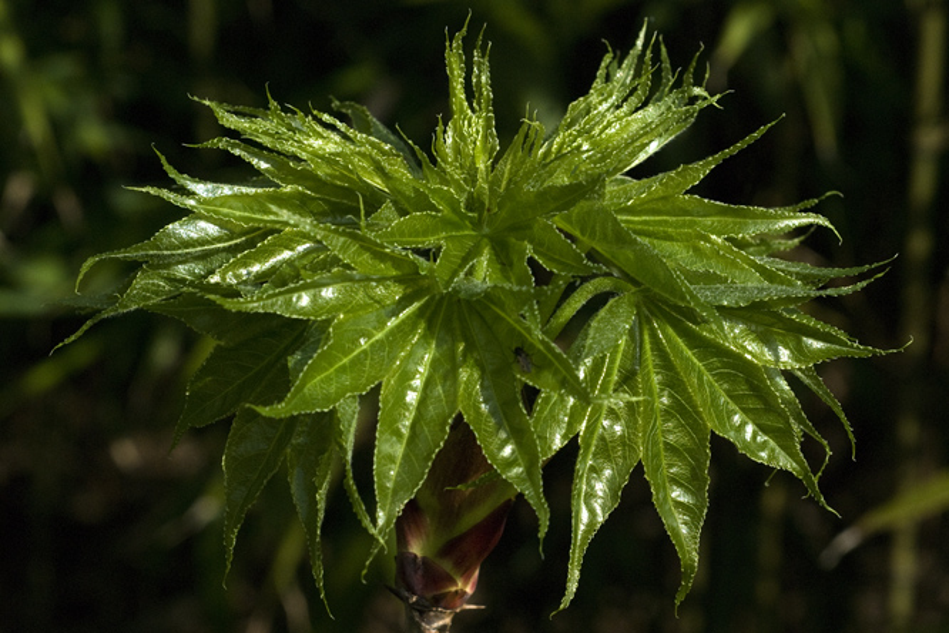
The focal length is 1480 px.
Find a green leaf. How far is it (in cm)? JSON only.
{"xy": [674, 435], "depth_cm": 37.5}
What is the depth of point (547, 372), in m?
0.354
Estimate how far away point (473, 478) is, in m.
0.382
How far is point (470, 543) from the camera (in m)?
0.392
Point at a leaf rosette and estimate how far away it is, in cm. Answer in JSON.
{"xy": [492, 304], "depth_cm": 35.8}
